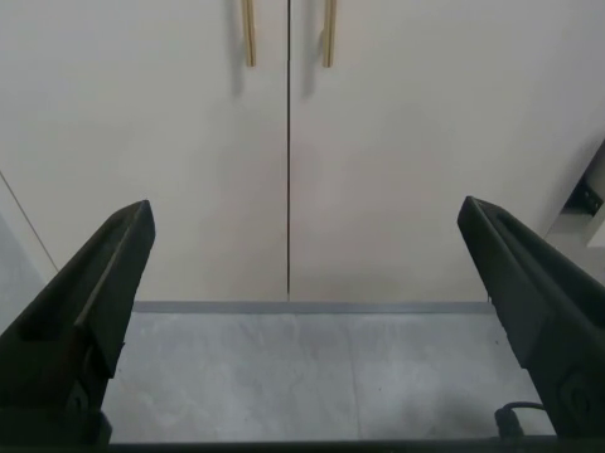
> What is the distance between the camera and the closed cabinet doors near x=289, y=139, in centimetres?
50.7 cm
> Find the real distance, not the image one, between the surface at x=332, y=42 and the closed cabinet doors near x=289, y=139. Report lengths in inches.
5.2 in
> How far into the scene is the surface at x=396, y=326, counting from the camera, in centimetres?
81.9 cm
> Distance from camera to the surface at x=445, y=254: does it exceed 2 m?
no
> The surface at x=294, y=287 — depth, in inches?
27.8 in
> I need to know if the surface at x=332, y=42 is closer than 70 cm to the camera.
yes
